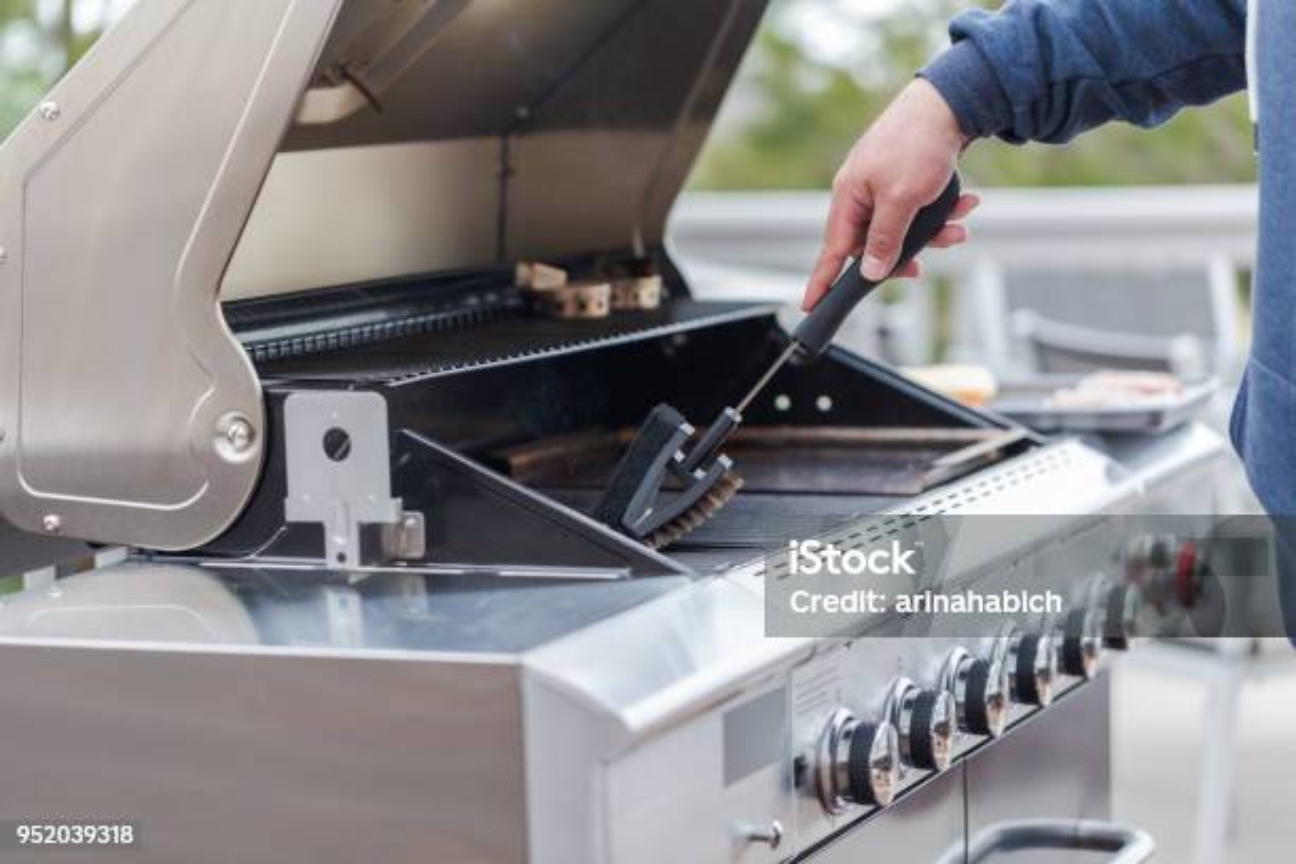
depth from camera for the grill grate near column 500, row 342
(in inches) Maybe 113.6 in.
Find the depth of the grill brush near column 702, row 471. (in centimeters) Roughly 269.3 cm.
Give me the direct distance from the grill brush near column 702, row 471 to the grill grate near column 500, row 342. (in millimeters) Around 288 mm.
